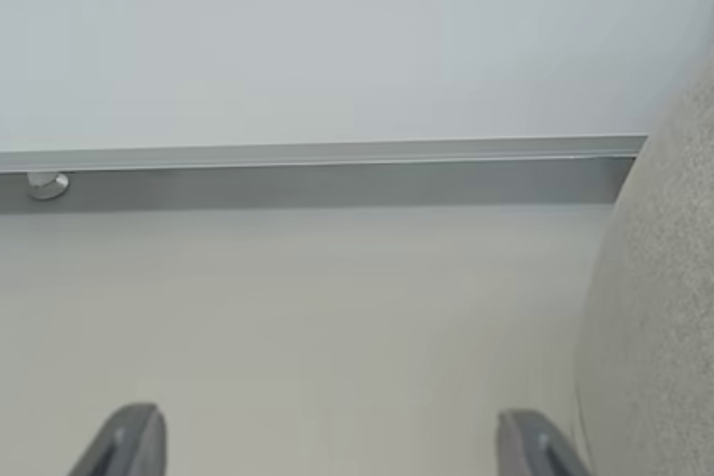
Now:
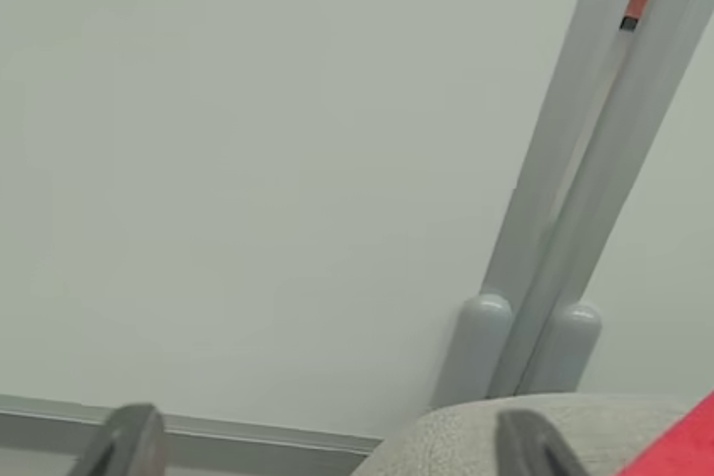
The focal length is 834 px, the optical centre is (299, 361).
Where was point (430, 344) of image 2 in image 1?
[709, 2]
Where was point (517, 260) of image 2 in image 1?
out of view
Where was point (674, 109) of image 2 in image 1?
out of view
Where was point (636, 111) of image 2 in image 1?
out of view
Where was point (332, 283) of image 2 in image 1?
out of view
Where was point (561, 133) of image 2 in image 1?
out of view
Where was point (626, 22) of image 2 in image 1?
out of view
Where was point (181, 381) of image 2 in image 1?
[421, 98]
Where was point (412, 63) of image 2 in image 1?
out of view
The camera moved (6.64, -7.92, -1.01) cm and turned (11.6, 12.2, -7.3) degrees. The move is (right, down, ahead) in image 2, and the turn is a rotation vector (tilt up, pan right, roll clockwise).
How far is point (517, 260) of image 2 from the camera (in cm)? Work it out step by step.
Match in image 1: out of view, so can't triangulate
Estimated depth ≈ 60.7 cm
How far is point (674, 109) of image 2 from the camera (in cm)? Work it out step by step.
Match in image 1: out of view, so can't triangulate
Estimated depth ≈ 53.8 cm
